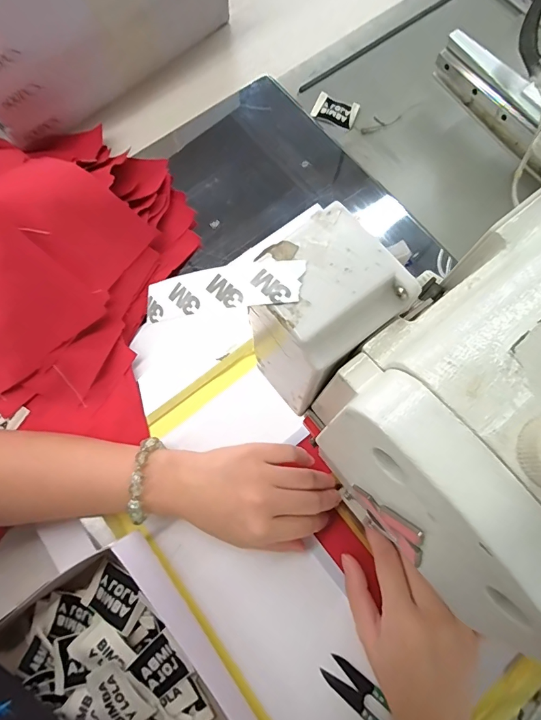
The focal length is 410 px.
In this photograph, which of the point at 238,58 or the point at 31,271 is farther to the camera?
the point at 238,58

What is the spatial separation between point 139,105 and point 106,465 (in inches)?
17.01

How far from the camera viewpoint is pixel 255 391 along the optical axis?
382 mm

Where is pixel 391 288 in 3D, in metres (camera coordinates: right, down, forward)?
(0.041, -0.024, 0.139)

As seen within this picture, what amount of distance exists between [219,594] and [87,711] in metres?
0.12

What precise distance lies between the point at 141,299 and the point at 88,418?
12.0cm

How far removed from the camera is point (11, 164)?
37.4 centimetres

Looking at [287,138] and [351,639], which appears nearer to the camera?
[351,639]

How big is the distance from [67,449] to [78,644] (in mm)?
143

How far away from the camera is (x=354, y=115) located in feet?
1.54

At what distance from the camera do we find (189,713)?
298 millimetres

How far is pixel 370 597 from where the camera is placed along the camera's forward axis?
312mm

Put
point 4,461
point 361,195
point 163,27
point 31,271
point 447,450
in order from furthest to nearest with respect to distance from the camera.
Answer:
point 163,27 → point 361,195 → point 31,271 → point 4,461 → point 447,450

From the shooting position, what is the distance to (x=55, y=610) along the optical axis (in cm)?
32.3

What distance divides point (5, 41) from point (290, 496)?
471 millimetres

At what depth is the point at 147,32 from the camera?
1.517ft

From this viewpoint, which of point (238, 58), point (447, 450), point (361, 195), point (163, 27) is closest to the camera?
point (447, 450)

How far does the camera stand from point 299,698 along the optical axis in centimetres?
32.6

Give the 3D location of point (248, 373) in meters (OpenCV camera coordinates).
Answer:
(-0.021, 0.013, 0.381)

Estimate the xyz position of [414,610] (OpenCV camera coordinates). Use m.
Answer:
(0.099, 0.172, 0.280)

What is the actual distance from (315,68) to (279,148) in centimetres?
14.3

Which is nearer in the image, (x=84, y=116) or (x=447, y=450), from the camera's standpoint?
(x=447, y=450)

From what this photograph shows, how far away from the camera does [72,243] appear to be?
0.36m
